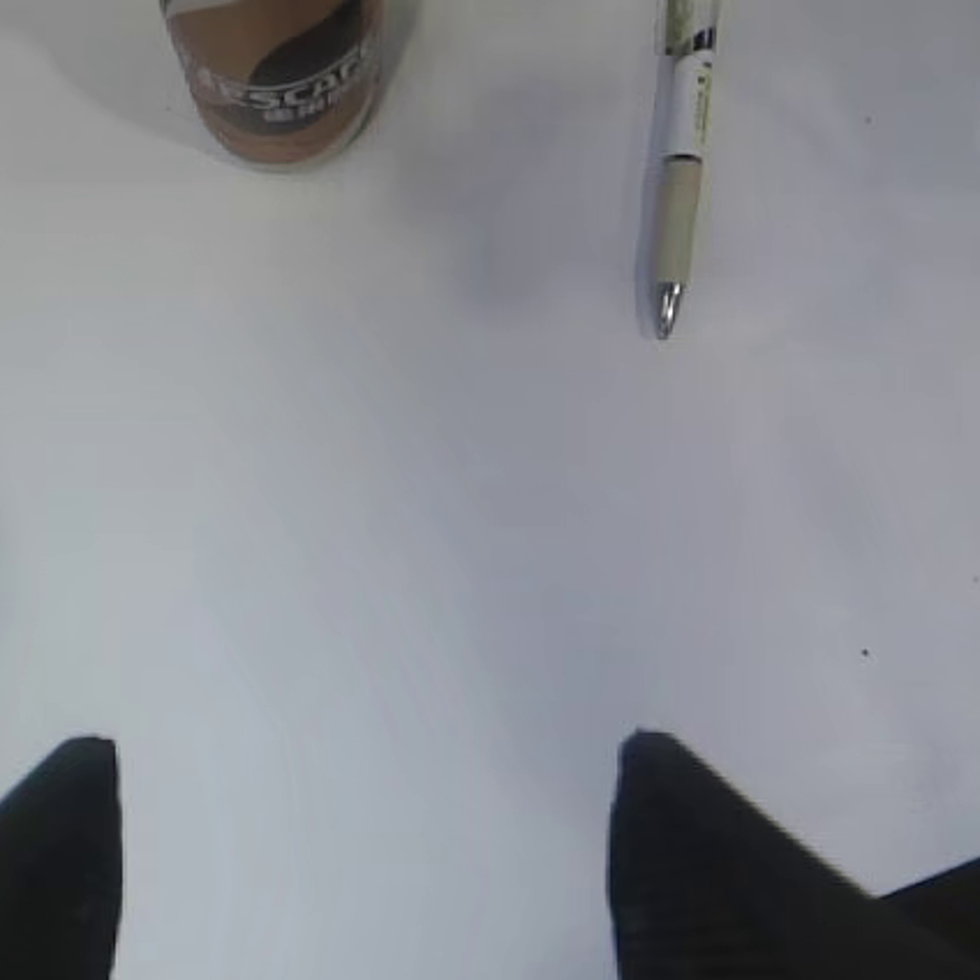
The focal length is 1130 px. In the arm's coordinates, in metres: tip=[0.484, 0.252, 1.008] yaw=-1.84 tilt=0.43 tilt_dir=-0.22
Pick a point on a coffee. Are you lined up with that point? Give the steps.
Coffee: pixel (283, 70)
Going straight down, the gripper lands at: (370, 665)
Gap right in the picture ≈ -0.024 m
Gap up in the picture ≈ 0.153 m
Picture right, in the arm's axes = (cos(yaw), sin(yaw)) = (cos(-1.84), sin(-1.84)) = (-0.266, -0.964)
Picture up, in the arm's axes = (-sin(yaw), cos(yaw)) = (0.964, -0.266)
Move = gap right · picture right + gap up · picture up = -0.024 · (-0.266, -0.964) + 0.153 · (0.964, -0.266) = (0.154, -0.018) m
New position = tip + move = (0.484, 0.252) + (0.154, -0.018) = (0.638, 0.234) m
Length of the move = √(0.154² + (-0.018)²) = 0.155 m
Lined up (within 0.02 m)? 0.155 ≥ 0.02, so no
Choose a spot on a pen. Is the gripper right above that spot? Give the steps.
Pen: pixel (673, 248)
Going straight down, the gripper lands at: (370, 665)
Gap right in the picture ≈ 0.091 m
Gap up in the picture ≈ 0.129 m
Picture right, in the arm's axes = (cos(yaw), sin(yaw)) = (cos(-1.84), sin(-1.84)) = (-0.266, -0.964)
Picture up, in the arm's axes = (-sin(yaw), cos(yaw)) = (0.964, -0.266)
Move = gap right · picture right + gap up · picture up = 0.091 · (-0.266, -0.964) + 0.129 · (0.964, -0.266) = (0.100, -0.122) m
New position = tip + move = (0.484, 0.252) + (0.100, -0.122) = (0.584, 0.130) m
Length of the move = √(0.100² + (-0.122)²) = 0.158 m
Lined up (within 0.02 m)? 0.158 ≥ 0.02, so no
